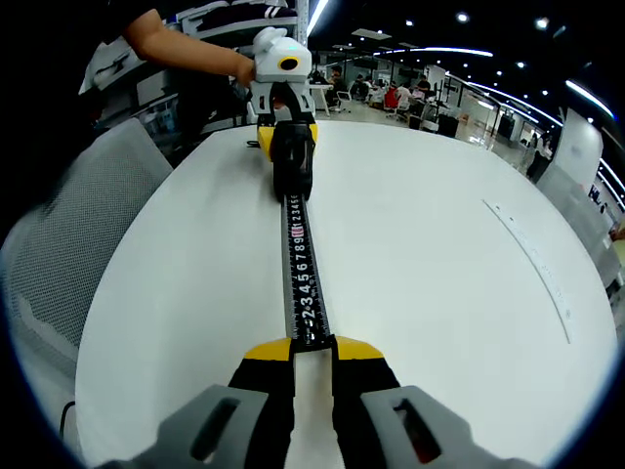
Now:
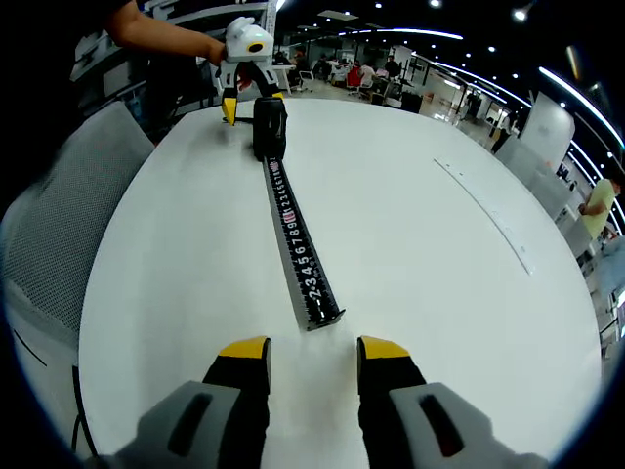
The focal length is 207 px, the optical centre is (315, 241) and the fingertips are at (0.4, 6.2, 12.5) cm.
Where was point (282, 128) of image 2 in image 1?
[308, 160]
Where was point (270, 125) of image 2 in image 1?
[293, 156]
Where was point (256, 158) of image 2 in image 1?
[277, 195]
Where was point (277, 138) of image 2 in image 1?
[302, 173]
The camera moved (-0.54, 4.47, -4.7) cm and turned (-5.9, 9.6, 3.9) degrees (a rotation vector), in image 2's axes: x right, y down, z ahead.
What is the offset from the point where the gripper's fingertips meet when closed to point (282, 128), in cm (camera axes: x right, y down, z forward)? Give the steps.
Same point in image 1: (308, 160)
Lens distortion: too large to triangulate
Estimated depth ≈ 24.8 cm
Right of the camera ≈ -4.5 cm
Down from the camera ≈ -15.3 cm
From the fingertips = (right, down, depth) - fingertips = (-4.5, -15.3, 24.8) - (0.4, 6.2, 12.5) = (-4.9, -21.5, 12.3) cm
Between the fingers? no
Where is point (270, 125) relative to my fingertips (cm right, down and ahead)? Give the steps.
Same point in image 1: (293, 156)
Lens distortion: too large to triangulate
Estimated depth ≈ 24.0 cm
Right of the camera ≈ -6.0 cm
Down from the camera ≈ -15.4 cm
From the fingertips = (right, down, depth) - fingertips = (-6.0, -15.4, 24.0) - (0.4, 6.2, 12.5) = (-6.4, -21.6, 11.5) cm
Between the fingers? no
